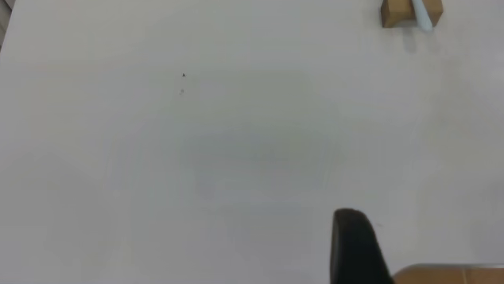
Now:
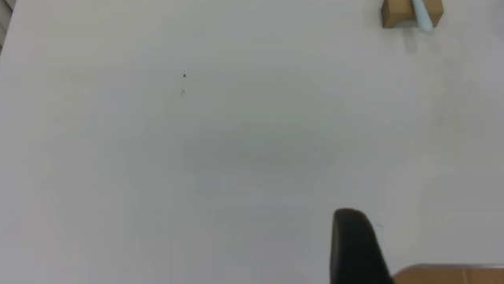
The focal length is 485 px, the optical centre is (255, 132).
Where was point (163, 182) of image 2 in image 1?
[162, 182]
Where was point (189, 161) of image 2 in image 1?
[188, 161]
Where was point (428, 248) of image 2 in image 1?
[427, 248]
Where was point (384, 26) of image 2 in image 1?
[383, 26]
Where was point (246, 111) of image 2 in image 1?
[245, 111]
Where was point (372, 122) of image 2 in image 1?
[371, 122]
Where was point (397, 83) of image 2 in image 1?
[396, 82]
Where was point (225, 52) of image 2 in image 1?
[224, 51]
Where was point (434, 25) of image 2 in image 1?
[434, 25]
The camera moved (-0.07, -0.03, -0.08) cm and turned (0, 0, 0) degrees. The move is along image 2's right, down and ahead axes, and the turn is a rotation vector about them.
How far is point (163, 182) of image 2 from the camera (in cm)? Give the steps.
Match in image 1: (162, 182)
Lens distortion: small
Corrected for the turn = (162, 182) rotated by (0, 0, 0) degrees = (162, 182)
Shift in x = 162 - 163 = -1 px, too small to triangulate
Depth ≈ 49.1 cm
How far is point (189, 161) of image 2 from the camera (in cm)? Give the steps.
Match in image 1: (188, 161)
Lens distortion: small
Corrected for the turn = (188, 161) rotated by (0, 0, 0) degrees = (188, 161)
Shift in x = 188 - 189 = -1 px, too small to triangulate
Depth ≈ 50.0 cm
